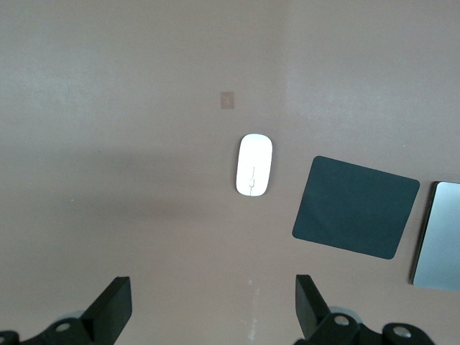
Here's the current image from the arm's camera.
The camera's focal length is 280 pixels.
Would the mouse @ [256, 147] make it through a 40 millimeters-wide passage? no
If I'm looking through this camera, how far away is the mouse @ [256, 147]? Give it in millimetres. Its depth is about 496 millimeters.
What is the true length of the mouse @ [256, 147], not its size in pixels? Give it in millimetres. close to 111 millimeters
